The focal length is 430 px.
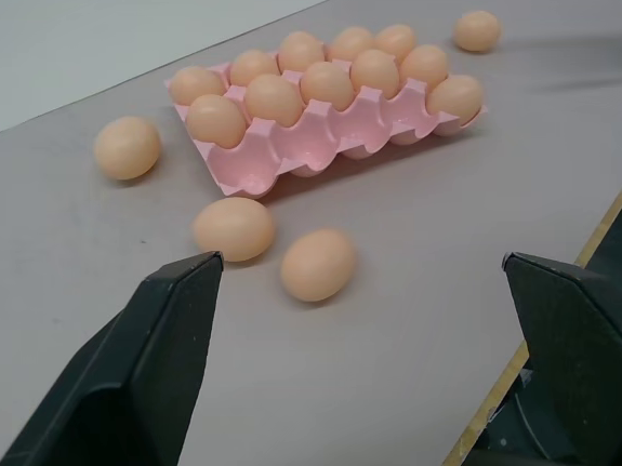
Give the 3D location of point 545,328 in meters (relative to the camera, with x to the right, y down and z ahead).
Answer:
(0.048, 0.020, 0.085)

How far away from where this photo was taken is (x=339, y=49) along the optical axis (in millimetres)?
360

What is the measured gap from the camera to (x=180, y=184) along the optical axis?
0.990ft

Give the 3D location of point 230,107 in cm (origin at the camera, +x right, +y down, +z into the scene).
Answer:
(-5.4, -8.6, 29.5)

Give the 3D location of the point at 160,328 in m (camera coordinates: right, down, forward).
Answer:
(-0.024, 0.015, 0.067)

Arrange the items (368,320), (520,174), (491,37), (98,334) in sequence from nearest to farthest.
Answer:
1. (98,334)
2. (368,320)
3. (520,174)
4. (491,37)

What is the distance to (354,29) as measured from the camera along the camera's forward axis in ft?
1.198

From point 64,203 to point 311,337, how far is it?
18.7 centimetres

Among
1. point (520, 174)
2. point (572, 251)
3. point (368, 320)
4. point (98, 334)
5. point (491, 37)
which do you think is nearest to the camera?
point (98, 334)

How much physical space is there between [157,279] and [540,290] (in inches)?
3.03

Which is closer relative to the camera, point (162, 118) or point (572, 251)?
point (572, 251)

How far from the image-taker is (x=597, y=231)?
0.298 metres

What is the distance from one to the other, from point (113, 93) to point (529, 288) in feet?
1.220

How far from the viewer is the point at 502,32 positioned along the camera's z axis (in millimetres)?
483

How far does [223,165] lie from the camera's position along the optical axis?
0.950 feet

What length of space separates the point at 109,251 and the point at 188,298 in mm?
209

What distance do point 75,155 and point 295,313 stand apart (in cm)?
20.5

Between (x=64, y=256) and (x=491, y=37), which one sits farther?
(x=491, y=37)

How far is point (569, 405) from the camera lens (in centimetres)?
7.6

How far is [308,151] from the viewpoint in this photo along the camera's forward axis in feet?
1.013

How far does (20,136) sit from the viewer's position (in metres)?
0.325

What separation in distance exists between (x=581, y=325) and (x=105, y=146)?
28.5 cm

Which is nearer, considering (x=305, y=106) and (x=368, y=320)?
(x=368, y=320)
